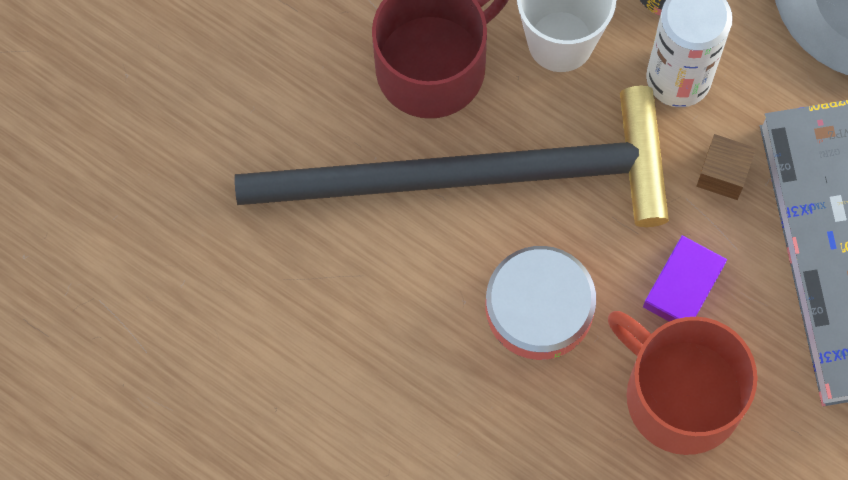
| d(the mug at (687, 381), the cube at (726, 167)) | 0.6 feet |
| the mug at (687, 381) z-depth | 5.4 feet |
| the can at (540, 302) ↔ the hammer at (490, 169) distance | 0.4 feet |
| pixel (555, 191) ↔ pixel (652, 122) distance | 0.3 feet |
| viewer distance to the hammer at (490, 169) | 5.4 feet |
